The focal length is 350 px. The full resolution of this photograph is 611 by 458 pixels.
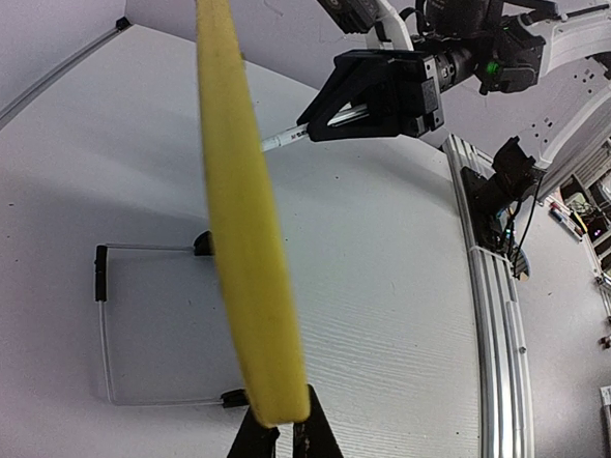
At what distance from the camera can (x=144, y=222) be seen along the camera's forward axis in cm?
34.8

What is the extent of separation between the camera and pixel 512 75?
28.9cm

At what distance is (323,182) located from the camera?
0.491 meters

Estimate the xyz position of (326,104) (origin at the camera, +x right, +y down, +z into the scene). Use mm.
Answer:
(17, -94, 256)

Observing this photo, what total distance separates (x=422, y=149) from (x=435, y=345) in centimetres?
40.2

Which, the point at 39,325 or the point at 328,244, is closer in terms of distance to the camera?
the point at 39,325

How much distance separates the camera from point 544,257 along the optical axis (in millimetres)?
638

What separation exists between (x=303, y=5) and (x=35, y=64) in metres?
0.471

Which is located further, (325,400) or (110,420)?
(325,400)

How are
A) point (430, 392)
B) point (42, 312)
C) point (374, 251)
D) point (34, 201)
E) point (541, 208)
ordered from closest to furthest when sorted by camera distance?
point (42, 312), point (34, 201), point (430, 392), point (374, 251), point (541, 208)

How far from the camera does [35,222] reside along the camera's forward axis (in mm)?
293

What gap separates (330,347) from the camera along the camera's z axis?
0.351 meters

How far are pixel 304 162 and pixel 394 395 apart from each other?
0.332 metres

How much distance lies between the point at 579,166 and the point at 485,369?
58.8 centimetres

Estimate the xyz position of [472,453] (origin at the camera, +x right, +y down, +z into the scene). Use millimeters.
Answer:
(203, 269, 333)

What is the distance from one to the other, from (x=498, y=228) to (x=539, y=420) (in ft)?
1.123

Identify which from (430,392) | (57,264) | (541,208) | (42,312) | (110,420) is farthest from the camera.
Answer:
(541,208)

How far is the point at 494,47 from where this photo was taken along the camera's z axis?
28.0 centimetres

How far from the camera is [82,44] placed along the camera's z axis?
49.2 centimetres

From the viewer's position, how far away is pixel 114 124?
0.404m

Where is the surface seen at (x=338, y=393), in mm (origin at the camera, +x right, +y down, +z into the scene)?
(34, 163, 325)

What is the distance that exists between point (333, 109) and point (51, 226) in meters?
0.300
